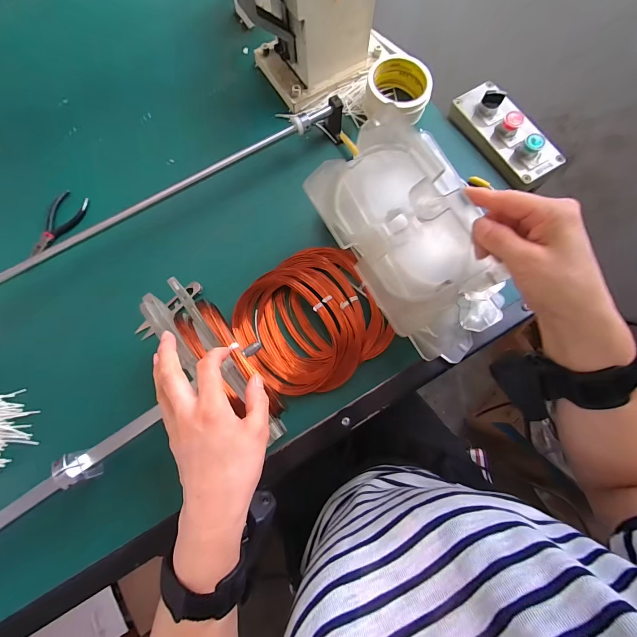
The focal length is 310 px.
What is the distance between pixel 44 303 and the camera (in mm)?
398

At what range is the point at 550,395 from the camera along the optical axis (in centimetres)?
28.7

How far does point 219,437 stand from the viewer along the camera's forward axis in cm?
23.2

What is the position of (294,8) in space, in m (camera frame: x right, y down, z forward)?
(-0.030, -0.386, 0.396)

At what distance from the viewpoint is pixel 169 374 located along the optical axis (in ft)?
0.827

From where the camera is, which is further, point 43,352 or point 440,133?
point 440,133

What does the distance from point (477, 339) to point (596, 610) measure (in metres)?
0.272

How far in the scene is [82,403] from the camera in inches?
16.27

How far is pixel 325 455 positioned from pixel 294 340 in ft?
1.098

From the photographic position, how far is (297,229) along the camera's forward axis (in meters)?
0.481

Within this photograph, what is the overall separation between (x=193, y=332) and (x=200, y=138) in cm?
39.0

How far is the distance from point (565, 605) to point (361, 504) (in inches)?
7.11

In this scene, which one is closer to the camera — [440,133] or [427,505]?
[427,505]

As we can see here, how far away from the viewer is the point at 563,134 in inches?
35.03

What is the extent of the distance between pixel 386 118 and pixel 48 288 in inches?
17.80

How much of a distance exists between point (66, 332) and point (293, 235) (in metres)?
0.340

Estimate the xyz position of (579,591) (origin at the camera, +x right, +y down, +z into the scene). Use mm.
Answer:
(151, 158, 180)

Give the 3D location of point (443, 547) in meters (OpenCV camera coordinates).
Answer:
(0.094, 0.174, 0.235)

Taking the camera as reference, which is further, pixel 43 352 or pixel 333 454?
pixel 333 454

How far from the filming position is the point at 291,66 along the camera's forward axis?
499mm

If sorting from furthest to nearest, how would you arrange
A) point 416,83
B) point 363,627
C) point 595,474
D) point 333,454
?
point 333,454 → point 416,83 → point 595,474 → point 363,627

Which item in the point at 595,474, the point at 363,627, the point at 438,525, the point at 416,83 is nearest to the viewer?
the point at 363,627

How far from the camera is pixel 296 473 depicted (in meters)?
0.608
